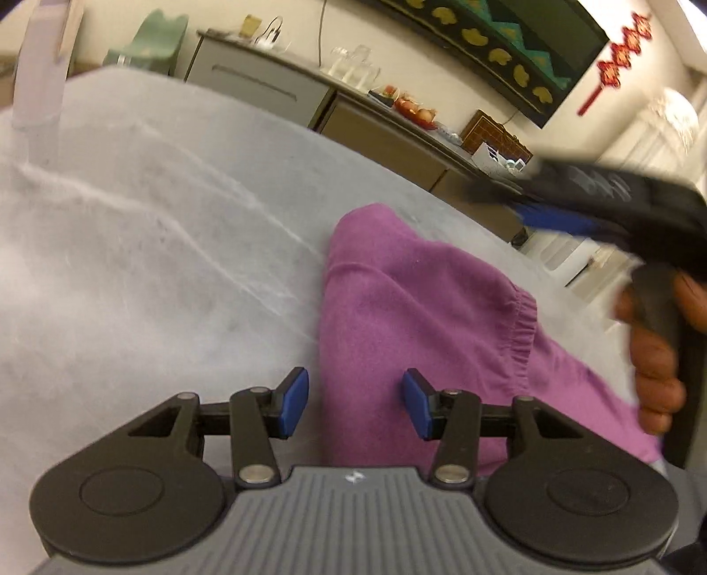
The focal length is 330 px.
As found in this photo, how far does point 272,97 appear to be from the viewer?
1.189m

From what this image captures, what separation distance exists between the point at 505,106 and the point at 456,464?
6.807 ft

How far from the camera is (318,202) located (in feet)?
1.113

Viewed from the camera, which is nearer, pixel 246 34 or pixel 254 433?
pixel 254 433

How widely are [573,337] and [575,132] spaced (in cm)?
186.8

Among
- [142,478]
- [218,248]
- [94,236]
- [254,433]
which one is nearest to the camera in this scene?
[142,478]

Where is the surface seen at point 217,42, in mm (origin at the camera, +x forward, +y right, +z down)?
(973, -586, -1088)

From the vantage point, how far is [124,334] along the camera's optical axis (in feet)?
0.474

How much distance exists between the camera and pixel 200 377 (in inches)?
6.17

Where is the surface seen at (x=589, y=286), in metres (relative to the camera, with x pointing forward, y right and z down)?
(1.832, 1.578, -0.102)

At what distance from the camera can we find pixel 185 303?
179mm

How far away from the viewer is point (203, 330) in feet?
0.574

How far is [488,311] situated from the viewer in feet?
0.722

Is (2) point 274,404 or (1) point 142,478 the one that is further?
(2) point 274,404

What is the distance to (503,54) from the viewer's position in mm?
1239

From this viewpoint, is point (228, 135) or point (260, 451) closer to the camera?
point (260, 451)

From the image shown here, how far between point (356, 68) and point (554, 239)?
153.2 centimetres

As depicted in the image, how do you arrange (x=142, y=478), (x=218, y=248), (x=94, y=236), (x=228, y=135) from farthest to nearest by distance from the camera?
(x=228, y=135) > (x=218, y=248) > (x=94, y=236) > (x=142, y=478)

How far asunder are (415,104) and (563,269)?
1358 millimetres

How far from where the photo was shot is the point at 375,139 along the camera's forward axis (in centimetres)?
133.0

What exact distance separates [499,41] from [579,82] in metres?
0.677

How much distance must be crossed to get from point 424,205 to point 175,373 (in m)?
0.464

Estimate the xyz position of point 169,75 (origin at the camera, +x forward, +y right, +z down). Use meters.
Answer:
(1.201, -0.970, -1.169)
